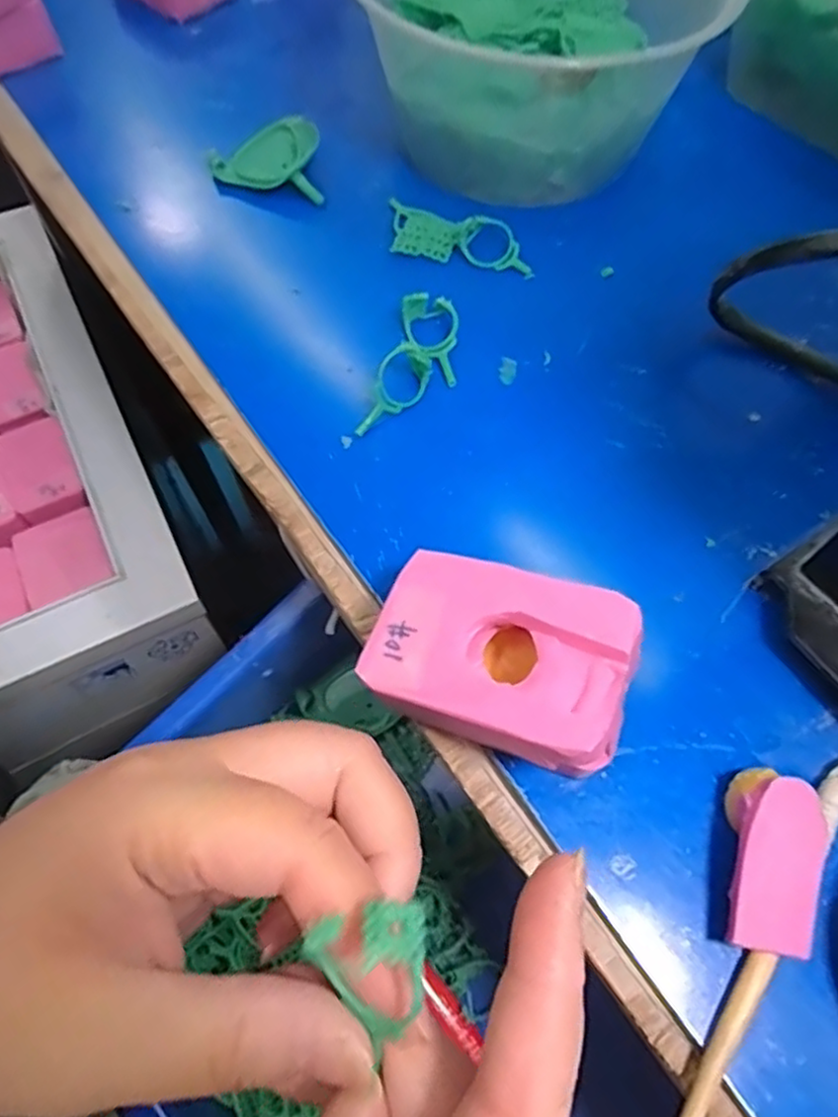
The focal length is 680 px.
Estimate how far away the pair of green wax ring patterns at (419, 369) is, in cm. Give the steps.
Edges: (415, 293), (361, 437)
Actual size ≈ 6.1 cm
Apparent size = √((415 - 361)² + (437 - 293)²) = 154 px
Distance = focal length · actual size / apparent size = 680 · 6.1 / 154 = 26.9 cm
